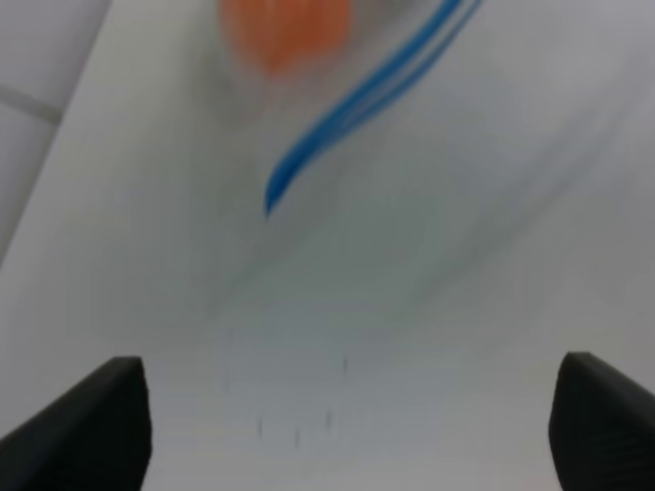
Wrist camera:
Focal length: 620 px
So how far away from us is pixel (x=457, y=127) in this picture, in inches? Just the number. 13.6
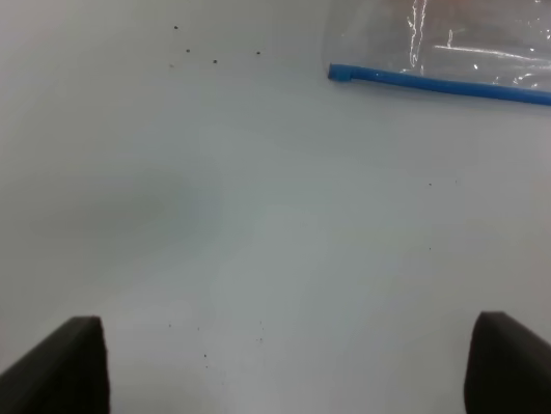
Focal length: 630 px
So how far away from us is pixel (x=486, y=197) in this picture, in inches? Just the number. 16.7
